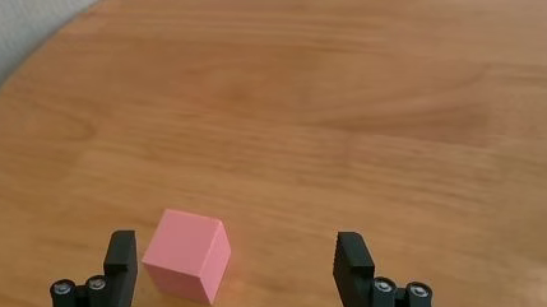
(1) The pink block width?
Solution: 4.0 cm
